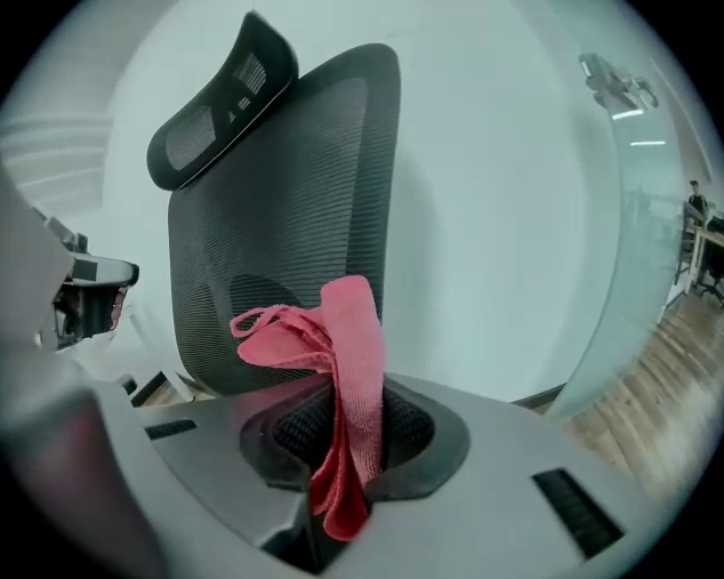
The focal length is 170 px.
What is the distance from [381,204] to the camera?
12.2 cm

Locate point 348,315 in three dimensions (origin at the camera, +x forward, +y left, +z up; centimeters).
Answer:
(8.5, 0.7, -1.3)

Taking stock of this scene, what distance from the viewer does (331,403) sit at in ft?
0.28

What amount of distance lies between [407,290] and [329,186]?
12.1 centimetres

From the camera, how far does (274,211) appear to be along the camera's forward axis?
0.17 m

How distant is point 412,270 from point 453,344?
7.8 centimetres

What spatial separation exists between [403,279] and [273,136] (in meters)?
0.23

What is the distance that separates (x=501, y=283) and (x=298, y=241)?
19.4 centimetres

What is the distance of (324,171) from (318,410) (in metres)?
0.19

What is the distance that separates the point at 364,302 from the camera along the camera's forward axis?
87mm

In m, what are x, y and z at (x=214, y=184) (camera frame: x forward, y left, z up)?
(0.196, 0.234, 0.166)

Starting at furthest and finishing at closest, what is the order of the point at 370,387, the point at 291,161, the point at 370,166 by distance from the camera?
the point at 291,161 > the point at 370,166 > the point at 370,387

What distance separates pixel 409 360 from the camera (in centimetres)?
15.3

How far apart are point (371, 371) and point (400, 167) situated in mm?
161

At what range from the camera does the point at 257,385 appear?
0.20 meters

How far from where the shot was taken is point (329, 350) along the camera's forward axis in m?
0.10

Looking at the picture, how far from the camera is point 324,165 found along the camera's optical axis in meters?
0.15

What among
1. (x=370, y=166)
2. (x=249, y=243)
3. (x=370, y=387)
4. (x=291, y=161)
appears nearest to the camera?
(x=370, y=387)

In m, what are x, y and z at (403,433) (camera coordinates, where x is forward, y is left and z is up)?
(0.067, -0.020, -0.068)

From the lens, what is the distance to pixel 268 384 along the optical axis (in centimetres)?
18.9

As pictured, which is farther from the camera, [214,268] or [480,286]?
[214,268]

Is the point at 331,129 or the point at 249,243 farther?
the point at 249,243

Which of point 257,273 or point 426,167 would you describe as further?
point 257,273
